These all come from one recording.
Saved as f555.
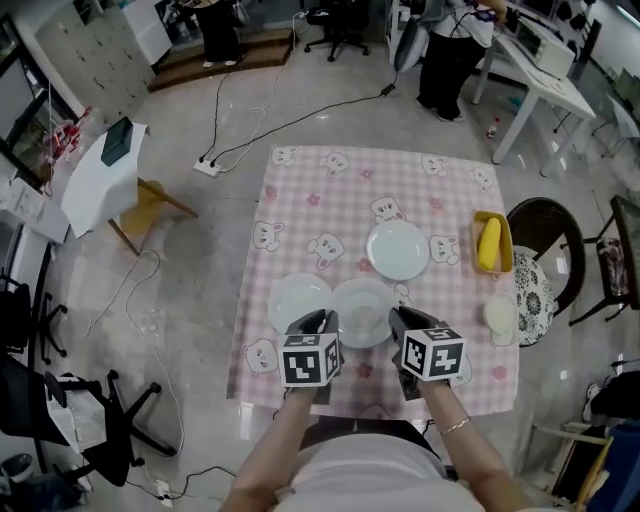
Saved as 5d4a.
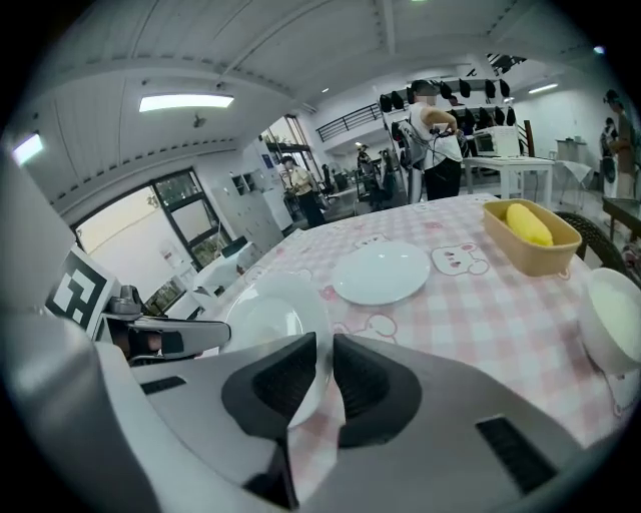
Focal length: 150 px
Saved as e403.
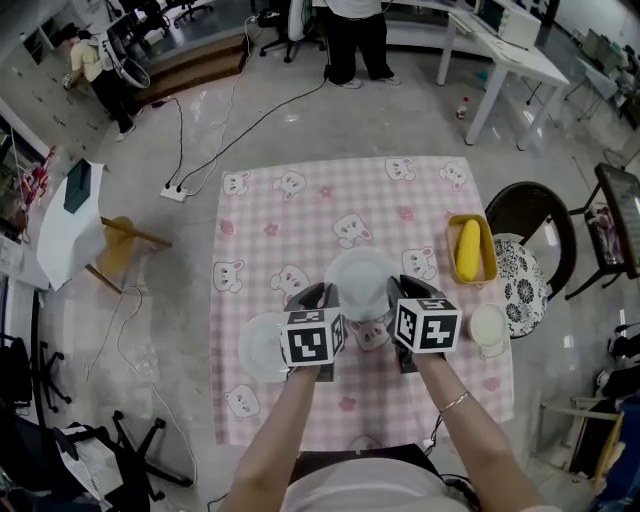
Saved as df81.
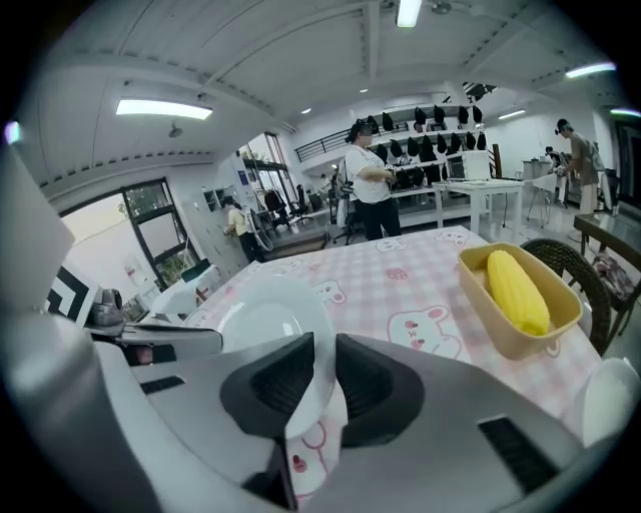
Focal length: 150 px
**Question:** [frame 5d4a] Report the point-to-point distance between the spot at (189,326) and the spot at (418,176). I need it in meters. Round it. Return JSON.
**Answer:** {"estimate_m": 1.69}

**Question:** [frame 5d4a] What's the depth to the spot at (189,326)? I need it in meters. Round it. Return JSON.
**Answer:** {"estimate_m": 0.11}

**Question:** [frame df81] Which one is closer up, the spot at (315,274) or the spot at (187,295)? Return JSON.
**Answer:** {"estimate": "spot at (315,274)"}

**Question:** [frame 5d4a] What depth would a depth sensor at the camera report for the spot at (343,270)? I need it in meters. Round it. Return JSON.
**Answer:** {"estimate_m": 0.28}

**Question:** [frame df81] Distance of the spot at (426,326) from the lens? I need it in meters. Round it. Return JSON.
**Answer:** {"estimate_m": 0.15}

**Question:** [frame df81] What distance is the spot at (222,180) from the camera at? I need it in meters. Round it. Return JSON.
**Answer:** {"estimate_m": 3.05}

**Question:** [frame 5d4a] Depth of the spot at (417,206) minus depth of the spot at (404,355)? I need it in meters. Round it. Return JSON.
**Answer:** {"estimate_m": 0.33}

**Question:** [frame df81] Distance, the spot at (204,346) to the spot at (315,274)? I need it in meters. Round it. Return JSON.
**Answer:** {"estimate_m": 0.27}

